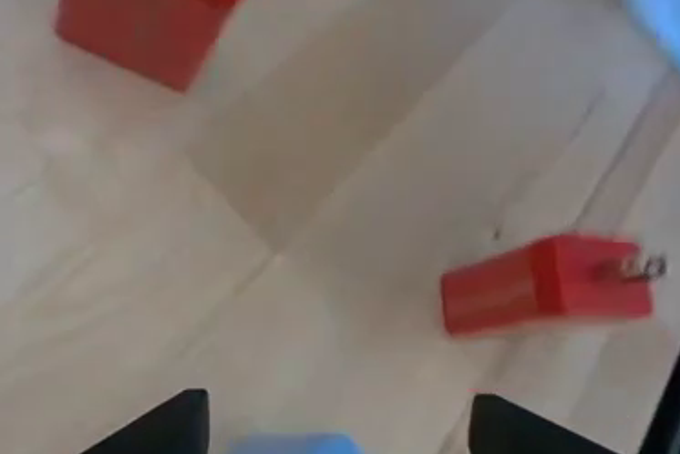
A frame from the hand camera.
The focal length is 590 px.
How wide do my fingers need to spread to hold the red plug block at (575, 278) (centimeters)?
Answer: I'd estimate 2.6 centimeters.
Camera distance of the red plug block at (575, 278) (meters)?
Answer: 0.188 meters, roughly.
